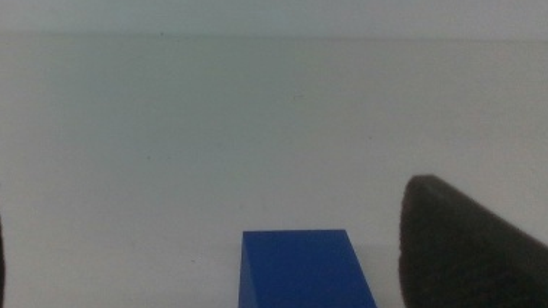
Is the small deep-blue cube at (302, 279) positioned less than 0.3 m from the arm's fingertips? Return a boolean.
true
